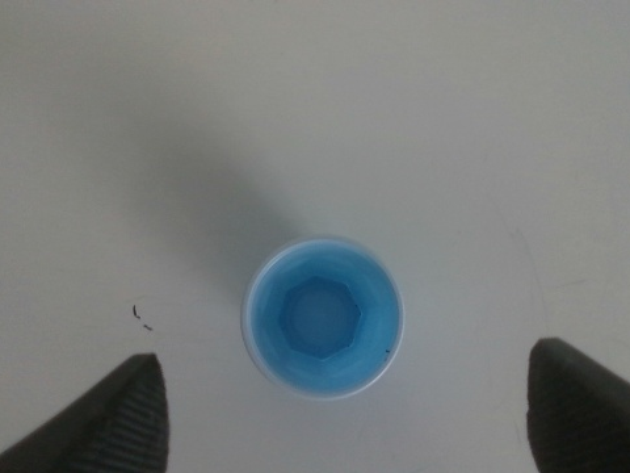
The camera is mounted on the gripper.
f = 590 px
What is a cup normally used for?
Holding drinks.
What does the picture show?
A round blue cup-like container seen from above on a plain pale surface, with two dark gripper fingers at the bottom corners.
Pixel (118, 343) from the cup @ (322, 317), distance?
around 11.3 centimeters
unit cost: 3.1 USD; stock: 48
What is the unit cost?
3.1 USD
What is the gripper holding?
Nothing.
